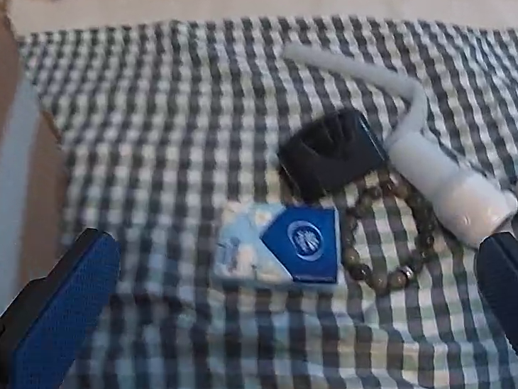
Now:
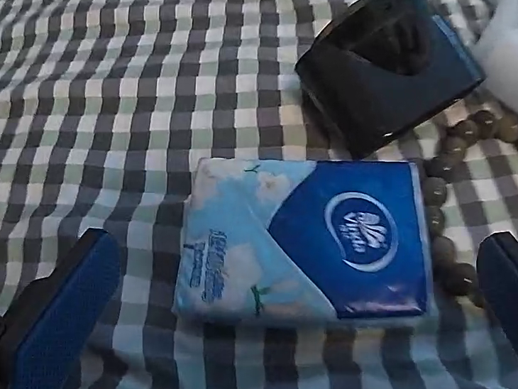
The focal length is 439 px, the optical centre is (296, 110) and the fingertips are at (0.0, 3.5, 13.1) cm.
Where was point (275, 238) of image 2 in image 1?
[263, 242]
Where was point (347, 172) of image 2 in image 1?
[302, 212]
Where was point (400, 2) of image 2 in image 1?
[341, 116]
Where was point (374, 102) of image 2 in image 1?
[318, 174]
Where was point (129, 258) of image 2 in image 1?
[182, 252]
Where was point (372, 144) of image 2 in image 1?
[316, 196]
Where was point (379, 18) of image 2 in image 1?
[326, 126]
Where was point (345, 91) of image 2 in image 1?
[303, 167]
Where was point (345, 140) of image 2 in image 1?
[301, 193]
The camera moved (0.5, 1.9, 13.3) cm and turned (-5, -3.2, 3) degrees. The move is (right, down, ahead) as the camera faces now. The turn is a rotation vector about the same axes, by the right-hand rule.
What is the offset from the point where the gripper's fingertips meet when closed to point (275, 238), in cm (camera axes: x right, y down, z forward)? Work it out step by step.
Match in image 1: (263, 242)
Lens distortion: too large to triangulate
Depth by eye ≈ 12.2 cm
Right of the camera = (x - centre x) · depth / focal length = (275 - 296) · 12.2 / 439 = -0.6 cm
Down from the camera = (y - centre y) · depth / focal length = (238 - 110) · 12.2 / 439 = 3.6 cm
From the fingertips = (right, down, depth) - fingertips = (-0.6, 3.6, 12.2) - (0.0, 3.5, 13.1) = (-0.6, 0.1, -0.9) cm
Between the fingers? yes
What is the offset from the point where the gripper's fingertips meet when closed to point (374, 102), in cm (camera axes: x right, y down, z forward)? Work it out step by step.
Match in image 1: (318, 174)
Lens distortion: small
Corrected for the turn = (318, 174) rotated by (5, 3.2, -3) degrees = (345, 134)
Disparity in y = 134 - 102 = 32 px
Pixels from centre = 134 - 110 = 24 px
Depth = (focal length · move down - pixels from centre · move ahead) / disparity = (439 · 1.9 - 24 · 13.3) / 32 = (834.1 - 319.2) / 32 = 514.9 / 32 = 16.1 cm
Right of the camera = (x - centre x) · depth / focal length = (374 - 296) · 16.1 / 439 = 2.9 cm
Down from the camera = (y - centre y) · depth / focal length = (102 - 110) · 16.1 / 439 = -0.3 cm
From the fingertips = (right, down, depth) - fingertips = (2.9, -0.3, 16.1) - (0.0, 3.5, 13.1) = (2.9, -3.8, 3.0) cm
Between the fingers? no
